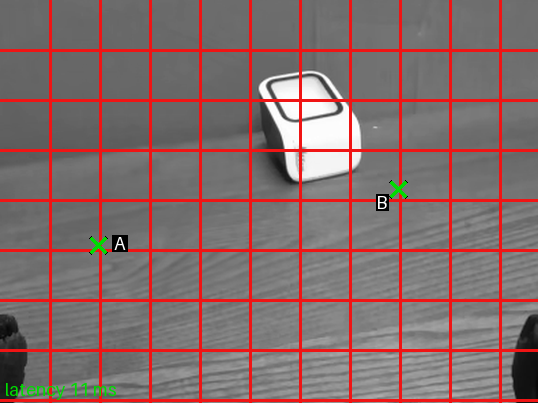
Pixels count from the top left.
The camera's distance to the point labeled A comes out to 42 centimetres.
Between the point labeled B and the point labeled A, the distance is 31 centimetres.
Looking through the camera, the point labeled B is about 47 centimetres away.
